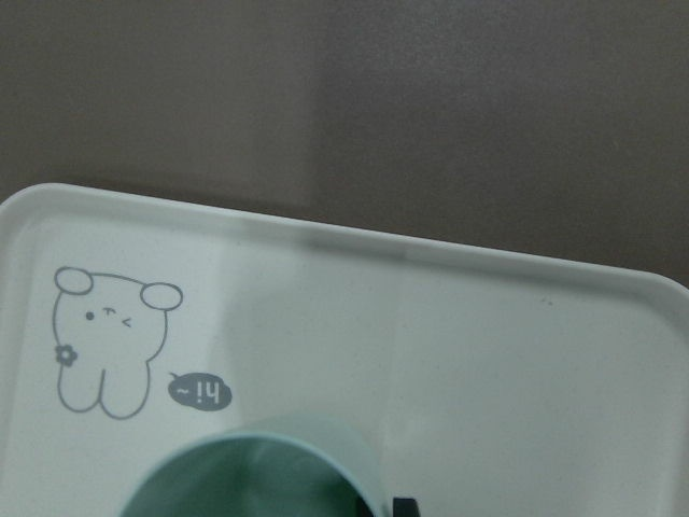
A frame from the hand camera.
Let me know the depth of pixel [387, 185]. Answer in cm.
21.5 cm or so.
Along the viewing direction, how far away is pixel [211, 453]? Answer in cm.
Around 19.1 cm.
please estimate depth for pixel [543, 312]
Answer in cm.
Around 20.5 cm.
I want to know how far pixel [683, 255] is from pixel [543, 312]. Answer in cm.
They're about 6.2 cm apart.
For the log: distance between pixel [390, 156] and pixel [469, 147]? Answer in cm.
Roughly 3.4 cm.
